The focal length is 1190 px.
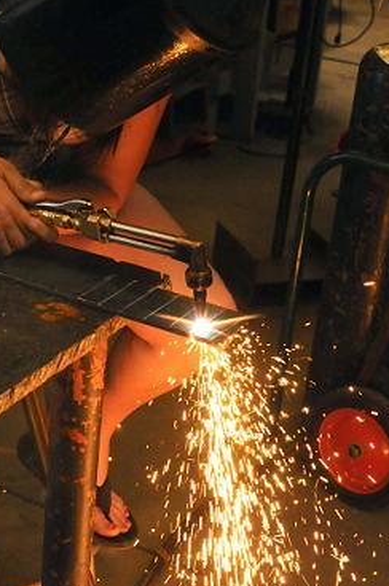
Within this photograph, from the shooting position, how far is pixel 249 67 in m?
4.91

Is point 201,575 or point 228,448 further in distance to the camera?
point 228,448

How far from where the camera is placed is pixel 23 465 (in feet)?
8.40

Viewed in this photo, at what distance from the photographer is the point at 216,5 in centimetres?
132

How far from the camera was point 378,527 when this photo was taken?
8.30ft

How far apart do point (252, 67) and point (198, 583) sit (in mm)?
3022

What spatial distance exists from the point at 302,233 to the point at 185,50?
1.22 metres

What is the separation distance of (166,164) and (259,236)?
32.4 inches

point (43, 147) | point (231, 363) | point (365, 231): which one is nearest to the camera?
point (43, 147)

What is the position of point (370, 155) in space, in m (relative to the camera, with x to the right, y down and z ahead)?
(0.35, -0.27, 2.46)

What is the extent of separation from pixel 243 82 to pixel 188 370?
307 cm

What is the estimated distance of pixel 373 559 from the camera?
2.41 meters

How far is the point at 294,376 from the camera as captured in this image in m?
3.10

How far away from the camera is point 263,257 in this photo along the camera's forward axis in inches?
144

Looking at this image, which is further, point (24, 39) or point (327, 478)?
point (327, 478)

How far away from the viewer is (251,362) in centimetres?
320

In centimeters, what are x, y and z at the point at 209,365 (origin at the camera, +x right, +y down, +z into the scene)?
(4, 17, 283)

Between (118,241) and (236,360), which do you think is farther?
(236,360)

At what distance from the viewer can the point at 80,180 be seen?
206 centimetres

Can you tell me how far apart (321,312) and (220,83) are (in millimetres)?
2524

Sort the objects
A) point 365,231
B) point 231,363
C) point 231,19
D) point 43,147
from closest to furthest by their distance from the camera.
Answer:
point 231,19 < point 43,147 < point 365,231 < point 231,363

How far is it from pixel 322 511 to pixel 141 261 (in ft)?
2.70

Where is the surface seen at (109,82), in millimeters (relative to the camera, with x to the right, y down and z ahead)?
(-97, -237, 1372)
